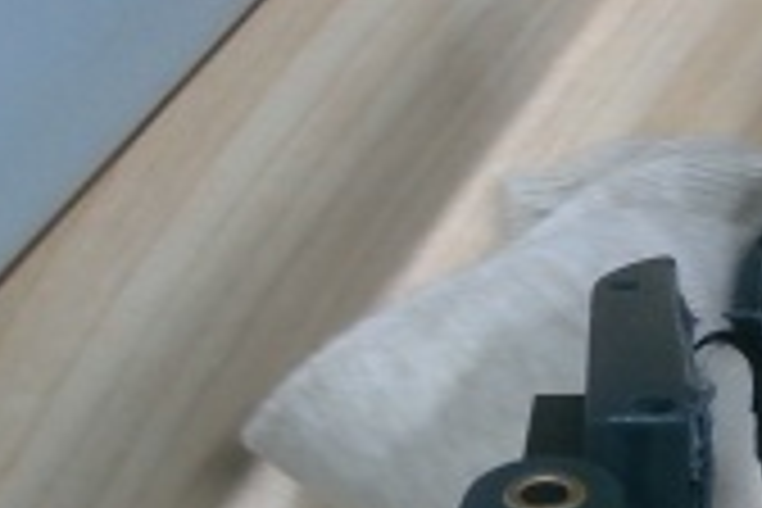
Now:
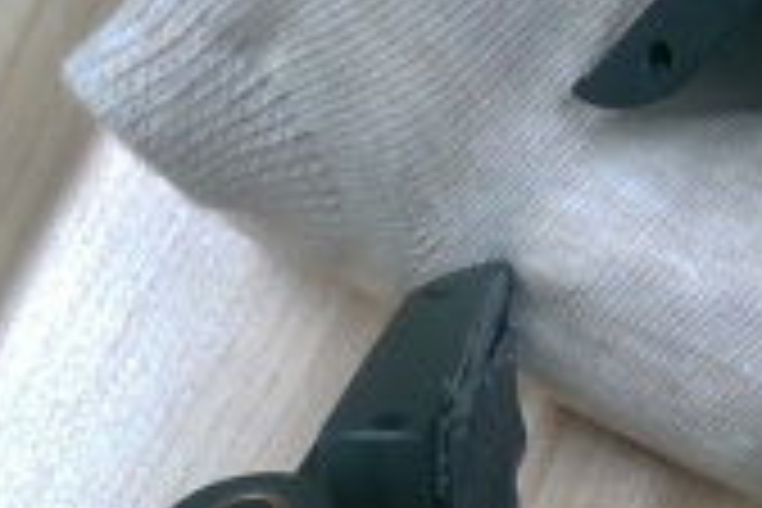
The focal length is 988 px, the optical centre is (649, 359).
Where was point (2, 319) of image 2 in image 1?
out of view
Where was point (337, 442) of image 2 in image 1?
on the gripper
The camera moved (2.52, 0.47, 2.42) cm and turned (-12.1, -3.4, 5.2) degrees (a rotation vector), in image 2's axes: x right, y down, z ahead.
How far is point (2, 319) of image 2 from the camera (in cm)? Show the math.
Same point in image 1: out of view, so can't triangulate
Estimated depth ≈ 11.5 cm
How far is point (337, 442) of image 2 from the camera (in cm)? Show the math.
Same point in image 1: it moves with the camera, so can't triangulate
Estimated depth ≈ 6.7 cm
